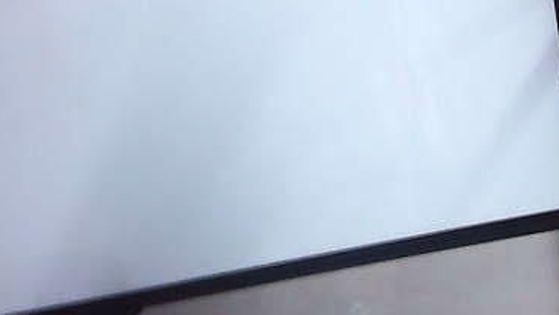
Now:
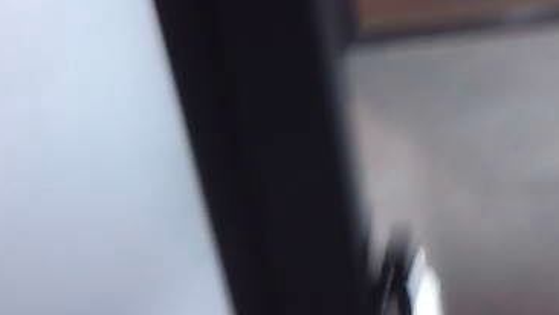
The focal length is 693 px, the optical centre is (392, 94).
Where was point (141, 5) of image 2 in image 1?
out of view
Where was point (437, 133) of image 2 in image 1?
out of view
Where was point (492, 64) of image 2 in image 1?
out of view
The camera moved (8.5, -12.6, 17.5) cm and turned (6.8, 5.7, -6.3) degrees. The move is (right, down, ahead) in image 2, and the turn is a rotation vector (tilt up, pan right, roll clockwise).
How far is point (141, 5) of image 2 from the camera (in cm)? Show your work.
Match in image 1: out of view, so can't triangulate
Depth ≈ 14.9 cm
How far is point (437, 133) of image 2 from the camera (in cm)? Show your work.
Match in image 1: out of view, so can't triangulate
Depth ≈ 214.1 cm
